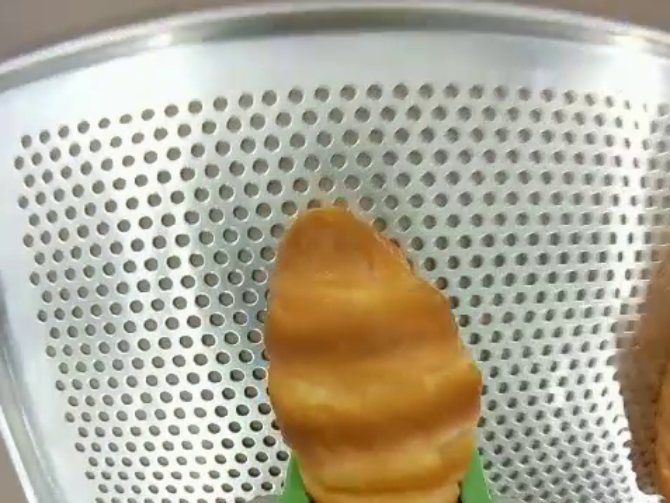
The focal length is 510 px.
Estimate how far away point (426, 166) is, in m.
0.156
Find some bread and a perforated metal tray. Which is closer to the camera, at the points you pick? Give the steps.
Bread: pixel (374, 377), depth: about 11.0 cm
Perforated metal tray: pixel (545, 156), depth: about 15.9 cm
Compare the depths: 11.0 < 15.9
Closer to the camera: bread
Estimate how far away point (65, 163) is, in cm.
14.2
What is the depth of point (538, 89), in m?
0.150
